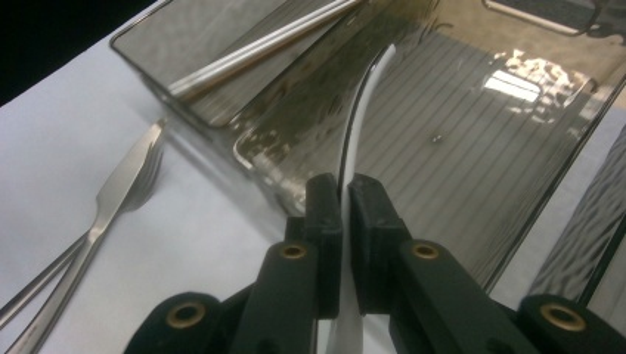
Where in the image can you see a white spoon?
(355, 123)

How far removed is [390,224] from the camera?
0.252ft

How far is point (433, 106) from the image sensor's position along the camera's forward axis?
277 millimetres

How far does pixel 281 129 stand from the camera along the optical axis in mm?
234

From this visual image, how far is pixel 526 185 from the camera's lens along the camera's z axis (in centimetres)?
23.4

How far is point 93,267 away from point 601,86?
0.44 meters

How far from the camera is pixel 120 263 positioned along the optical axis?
253 mm

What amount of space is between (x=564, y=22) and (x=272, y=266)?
315 mm

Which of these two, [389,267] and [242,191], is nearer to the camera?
[389,267]

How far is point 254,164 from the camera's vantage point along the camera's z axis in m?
0.20

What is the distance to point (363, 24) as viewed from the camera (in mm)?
244

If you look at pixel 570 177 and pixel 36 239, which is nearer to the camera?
pixel 570 177

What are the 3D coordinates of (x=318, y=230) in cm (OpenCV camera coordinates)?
(0.1, 1.3, 7.7)

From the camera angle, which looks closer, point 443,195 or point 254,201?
point 443,195

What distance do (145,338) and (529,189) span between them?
25.9 cm

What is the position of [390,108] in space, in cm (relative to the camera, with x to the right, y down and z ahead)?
(6.9, -6.2, 28.3)

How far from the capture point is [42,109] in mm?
348

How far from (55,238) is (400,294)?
314 millimetres
